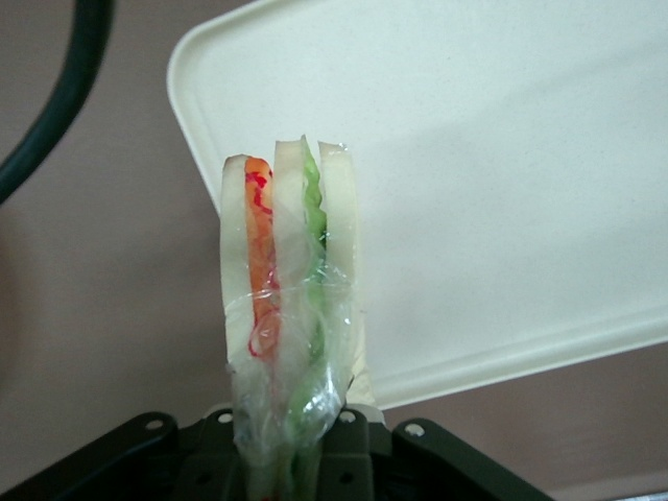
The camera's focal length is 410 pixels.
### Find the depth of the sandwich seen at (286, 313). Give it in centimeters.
13.0

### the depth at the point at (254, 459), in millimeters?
99

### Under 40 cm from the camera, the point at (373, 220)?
yes

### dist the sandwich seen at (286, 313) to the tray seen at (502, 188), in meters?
0.175

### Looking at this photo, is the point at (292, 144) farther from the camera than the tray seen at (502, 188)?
no

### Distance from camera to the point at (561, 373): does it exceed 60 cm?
no

